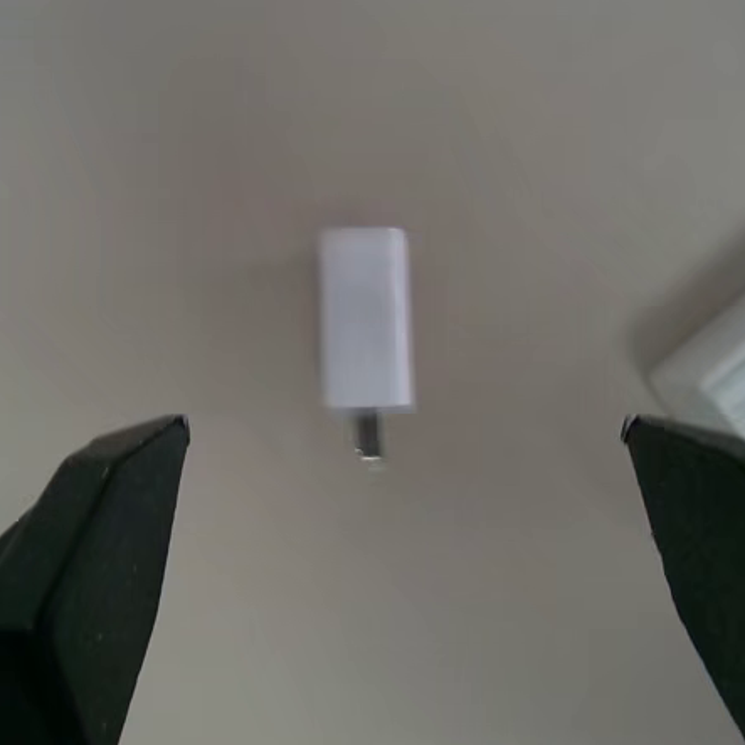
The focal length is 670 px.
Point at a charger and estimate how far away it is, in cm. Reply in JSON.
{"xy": [365, 318], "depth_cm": 17.8}
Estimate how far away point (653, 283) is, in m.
0.21
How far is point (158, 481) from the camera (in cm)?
8.9
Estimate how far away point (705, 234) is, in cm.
20.9
